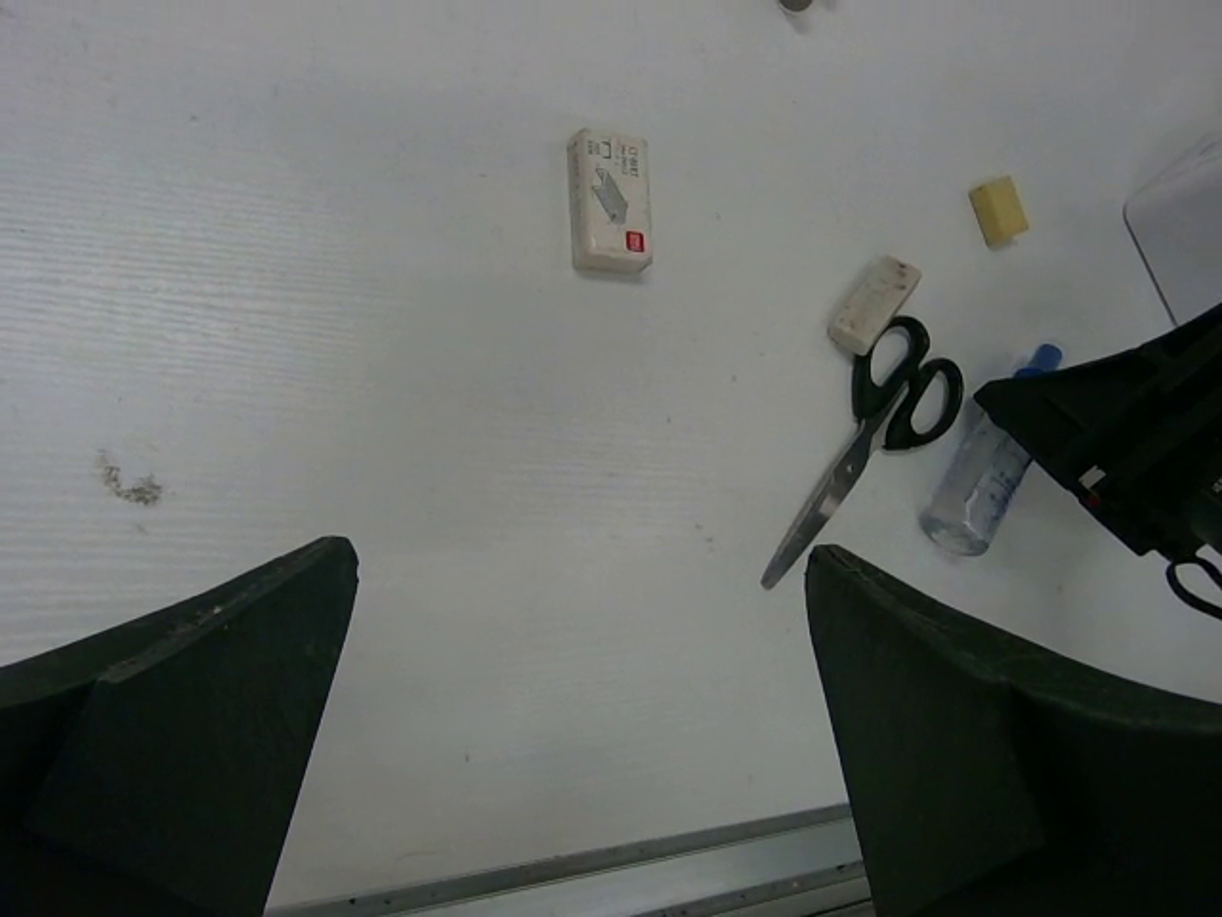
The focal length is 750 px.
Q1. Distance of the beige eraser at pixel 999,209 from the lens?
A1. 400 millimeters from the camera.

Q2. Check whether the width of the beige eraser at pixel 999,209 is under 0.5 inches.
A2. no

